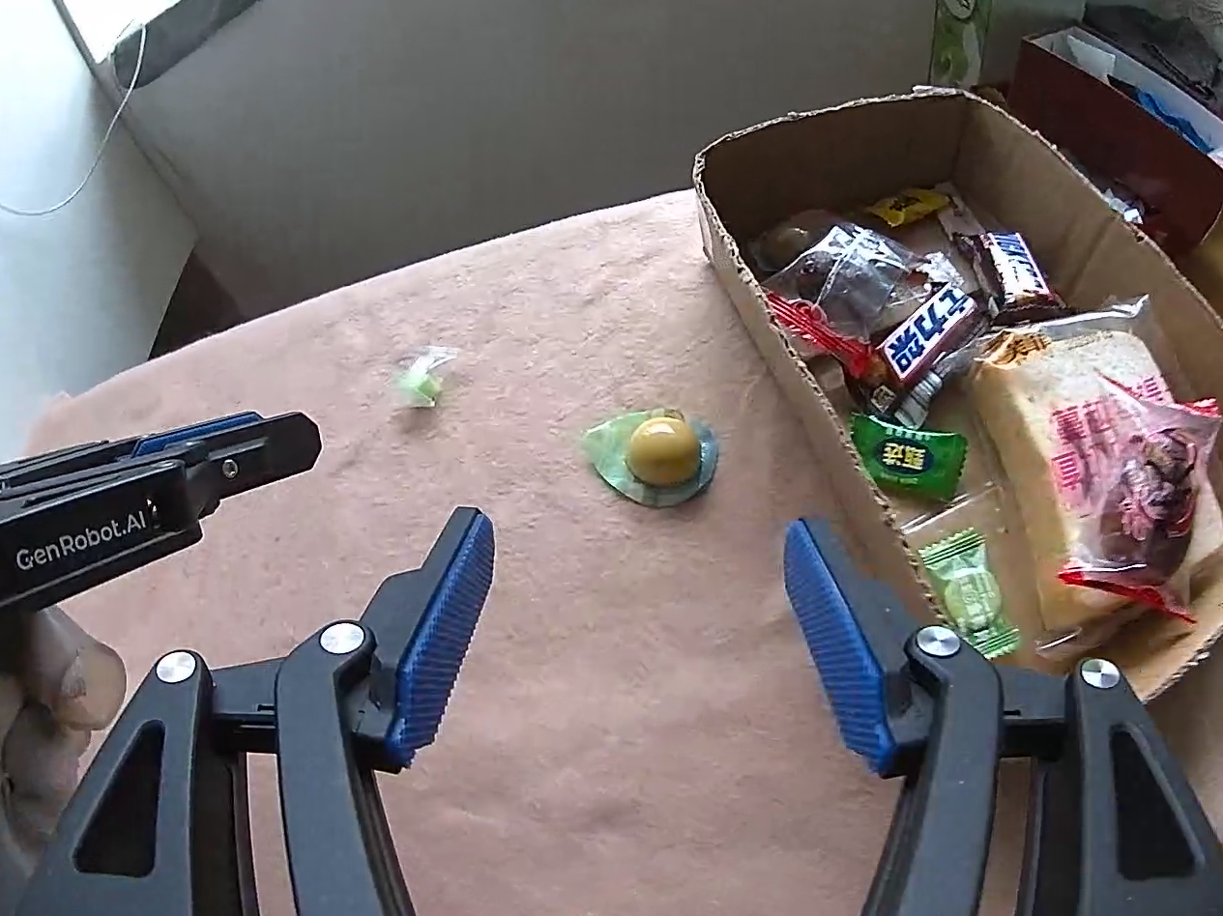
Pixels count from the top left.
If this photo were mirrored left-to-right, would the yellow sweet seen at (664,446) then appear to the right of the yellow packet seen at (911,203)?
yes
If I'm looking into the lens and want the yellow sweet seen at (664,446) moved next to the dark snack seen at (1007,272), do I move it to my left or right?
left
